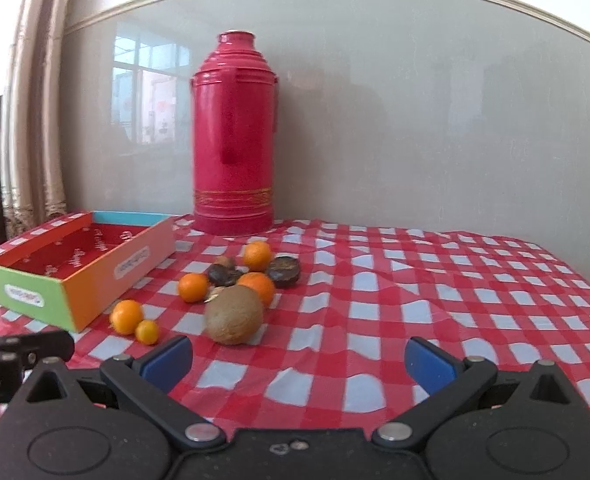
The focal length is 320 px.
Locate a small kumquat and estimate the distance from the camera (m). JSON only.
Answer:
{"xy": [147, 331], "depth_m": 0.256}

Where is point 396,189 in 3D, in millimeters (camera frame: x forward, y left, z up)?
(629, -202, 103)

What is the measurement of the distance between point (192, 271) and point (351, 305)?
8.38 inches

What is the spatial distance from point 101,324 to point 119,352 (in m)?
0.057

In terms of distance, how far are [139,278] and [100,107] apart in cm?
58.1

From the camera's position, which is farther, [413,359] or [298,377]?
[298,377]

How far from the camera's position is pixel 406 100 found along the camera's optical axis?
576mm

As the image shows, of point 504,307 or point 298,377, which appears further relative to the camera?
point 504,307

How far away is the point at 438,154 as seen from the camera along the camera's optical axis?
59.4 centimetres

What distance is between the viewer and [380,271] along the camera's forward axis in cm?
42.0

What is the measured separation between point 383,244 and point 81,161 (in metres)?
0.790

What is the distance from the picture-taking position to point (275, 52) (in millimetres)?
589

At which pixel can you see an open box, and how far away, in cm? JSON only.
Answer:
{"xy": [85, 288], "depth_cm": 27.2}

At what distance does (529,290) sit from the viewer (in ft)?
1.201

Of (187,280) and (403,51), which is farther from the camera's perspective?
(403,51)

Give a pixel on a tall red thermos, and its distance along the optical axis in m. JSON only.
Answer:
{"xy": [233, 135], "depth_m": 0.486}

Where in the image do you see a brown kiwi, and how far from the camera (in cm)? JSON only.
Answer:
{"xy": [233, 319], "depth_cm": 25.8}

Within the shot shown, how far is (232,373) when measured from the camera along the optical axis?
234mm

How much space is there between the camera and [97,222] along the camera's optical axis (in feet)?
1.581

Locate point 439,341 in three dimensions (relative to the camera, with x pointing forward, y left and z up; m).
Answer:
(0.272, -0.135, -0.093)

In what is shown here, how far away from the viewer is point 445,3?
49.1 cm
